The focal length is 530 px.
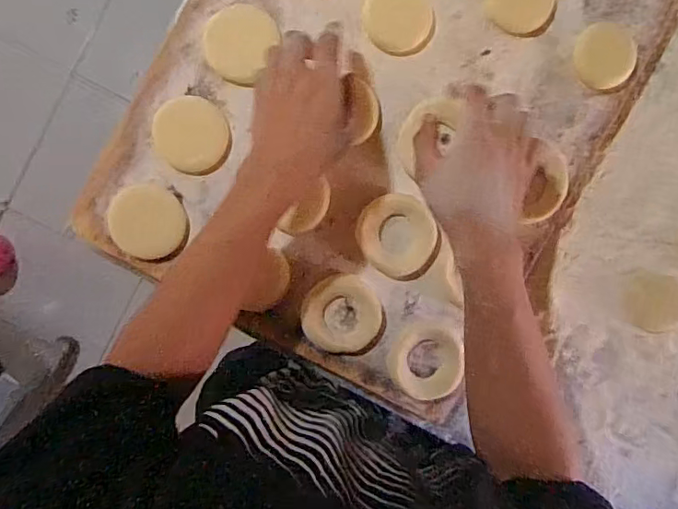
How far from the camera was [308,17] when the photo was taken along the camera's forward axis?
0.51m

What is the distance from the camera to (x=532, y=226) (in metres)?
0.53

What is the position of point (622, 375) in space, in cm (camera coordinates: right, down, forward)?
(32.0, 13.7, 59.4)

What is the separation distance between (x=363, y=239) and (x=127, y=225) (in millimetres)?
232

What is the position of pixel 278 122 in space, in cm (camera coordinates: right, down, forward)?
(-5.0, -11.0, 43.6)

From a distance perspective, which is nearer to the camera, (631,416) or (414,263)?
(414,263)

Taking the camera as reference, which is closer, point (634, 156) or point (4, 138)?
point (634, 156)

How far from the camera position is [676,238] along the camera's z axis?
568mm

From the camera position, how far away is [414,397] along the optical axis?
545mm

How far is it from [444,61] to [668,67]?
25.1cm

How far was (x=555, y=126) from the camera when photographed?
53.7cm

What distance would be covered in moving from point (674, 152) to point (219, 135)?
1.587ft

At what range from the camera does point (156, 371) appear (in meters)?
0.42

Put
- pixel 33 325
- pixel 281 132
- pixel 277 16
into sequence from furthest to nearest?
pixel 33 325 → pixel 277 16 → pixel 281 132

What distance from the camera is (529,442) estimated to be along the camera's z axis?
17.39 inches

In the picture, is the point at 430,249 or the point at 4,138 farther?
the point at 4,138

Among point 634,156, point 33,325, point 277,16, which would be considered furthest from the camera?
point 33,325

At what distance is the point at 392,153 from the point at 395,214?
6.1 cm

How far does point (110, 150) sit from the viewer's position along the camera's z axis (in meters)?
0.51

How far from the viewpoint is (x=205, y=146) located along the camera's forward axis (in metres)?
0.52

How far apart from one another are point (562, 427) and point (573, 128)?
326mm

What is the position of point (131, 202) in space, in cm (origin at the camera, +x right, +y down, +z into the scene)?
(-20.1, -5.0, 50.9)

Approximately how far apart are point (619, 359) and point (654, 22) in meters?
0.36
